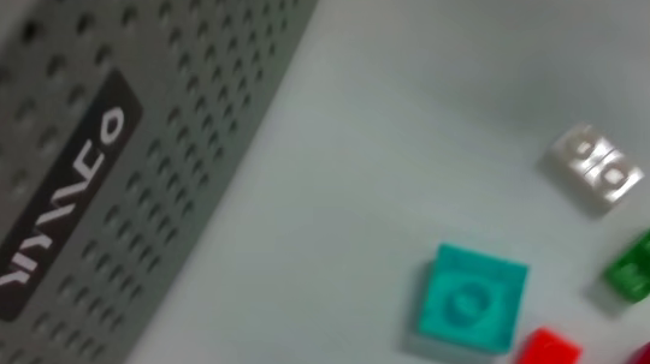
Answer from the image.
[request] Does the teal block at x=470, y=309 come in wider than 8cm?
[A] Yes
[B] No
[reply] B
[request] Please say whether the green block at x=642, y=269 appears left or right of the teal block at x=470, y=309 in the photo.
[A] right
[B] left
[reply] A
